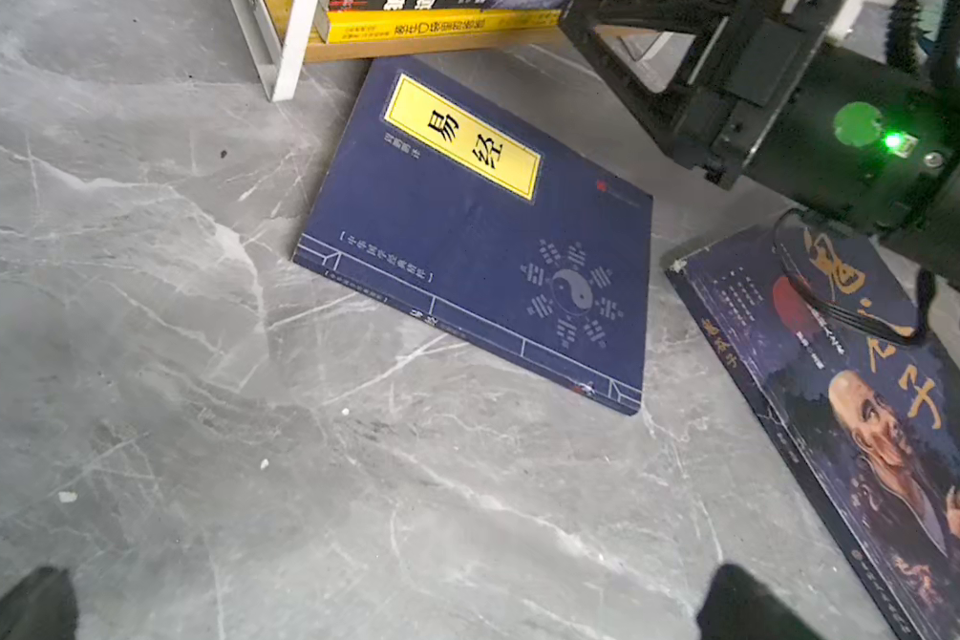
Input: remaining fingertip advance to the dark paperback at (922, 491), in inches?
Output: 7.4 inches
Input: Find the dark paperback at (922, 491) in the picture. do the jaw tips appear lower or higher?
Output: lower
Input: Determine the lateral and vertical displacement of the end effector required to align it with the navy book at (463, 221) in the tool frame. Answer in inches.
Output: 1.6 inches right and 2.1 inches down
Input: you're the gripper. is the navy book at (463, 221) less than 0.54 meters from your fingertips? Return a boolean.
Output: true
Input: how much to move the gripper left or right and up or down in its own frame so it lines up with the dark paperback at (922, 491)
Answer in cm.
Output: 29.2 centimeters right and 18.3 centimeters down
